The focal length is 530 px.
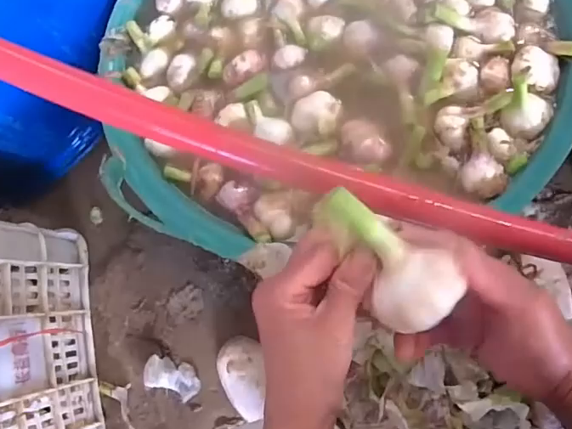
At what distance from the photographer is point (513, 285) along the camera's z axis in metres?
0.259

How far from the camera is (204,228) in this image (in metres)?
0.523

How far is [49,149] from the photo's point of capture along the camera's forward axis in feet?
2.327

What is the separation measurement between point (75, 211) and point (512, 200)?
613mm

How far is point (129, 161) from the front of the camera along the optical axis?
565mm

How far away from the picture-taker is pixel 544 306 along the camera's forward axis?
0.256 metres

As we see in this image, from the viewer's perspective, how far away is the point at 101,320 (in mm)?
717

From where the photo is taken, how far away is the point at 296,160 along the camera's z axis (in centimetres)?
37.7

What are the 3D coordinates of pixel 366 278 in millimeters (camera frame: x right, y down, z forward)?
(45, 36, 293)

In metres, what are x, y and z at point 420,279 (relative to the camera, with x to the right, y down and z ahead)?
(0.070, 0.034, 0.268)

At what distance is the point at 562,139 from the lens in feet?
1.494

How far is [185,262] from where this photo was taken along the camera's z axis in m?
0.702

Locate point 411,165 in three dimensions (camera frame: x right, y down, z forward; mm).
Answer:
(122, -50, 505)
